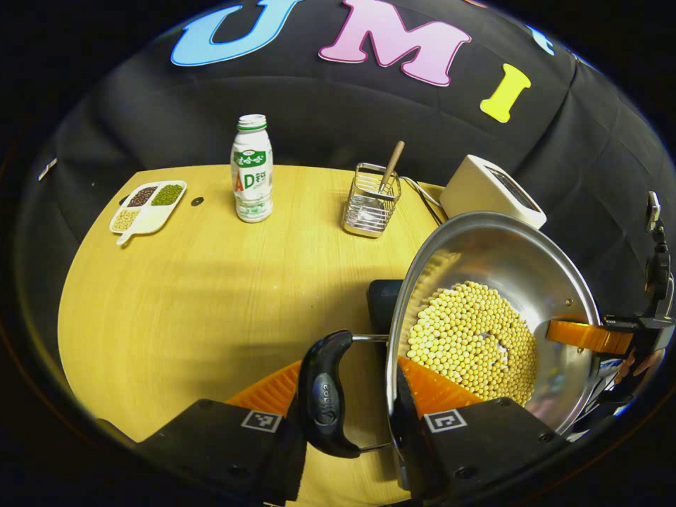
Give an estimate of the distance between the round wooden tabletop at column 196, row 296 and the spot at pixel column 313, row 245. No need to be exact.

20 centimetres

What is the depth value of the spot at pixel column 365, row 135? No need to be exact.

52 centimetres

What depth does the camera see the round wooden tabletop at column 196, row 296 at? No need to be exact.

26 centimetres

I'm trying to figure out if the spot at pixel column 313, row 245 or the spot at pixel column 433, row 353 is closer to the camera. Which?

the spot at pixel column 433, row 353

